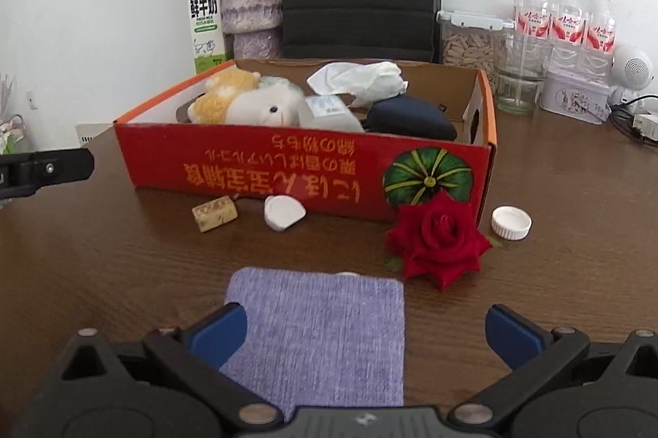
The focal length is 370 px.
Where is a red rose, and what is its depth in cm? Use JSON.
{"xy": [436, 236], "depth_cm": 21.0}
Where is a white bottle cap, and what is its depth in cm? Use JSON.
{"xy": [510, 220], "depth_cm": 25.8}
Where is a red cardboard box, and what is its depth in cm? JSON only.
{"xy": [340, 174], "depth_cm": 25.1}
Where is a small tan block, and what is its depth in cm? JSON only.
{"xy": [219, 212], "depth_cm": 26.4}
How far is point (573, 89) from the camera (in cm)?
46.3
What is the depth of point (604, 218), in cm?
27.5
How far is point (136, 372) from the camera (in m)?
0.072
